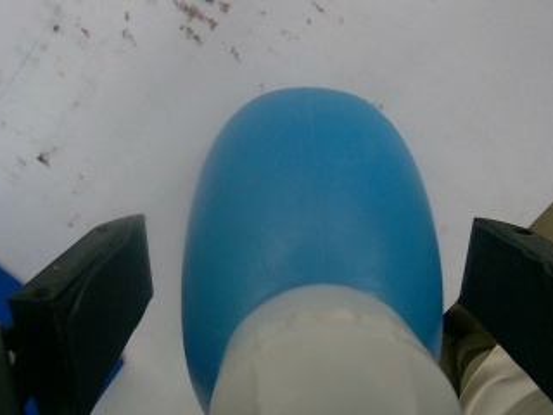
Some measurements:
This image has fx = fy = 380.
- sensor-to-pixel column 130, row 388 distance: 251 mm.
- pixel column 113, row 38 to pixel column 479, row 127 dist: 221 mm.
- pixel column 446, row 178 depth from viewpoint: 231 mm.
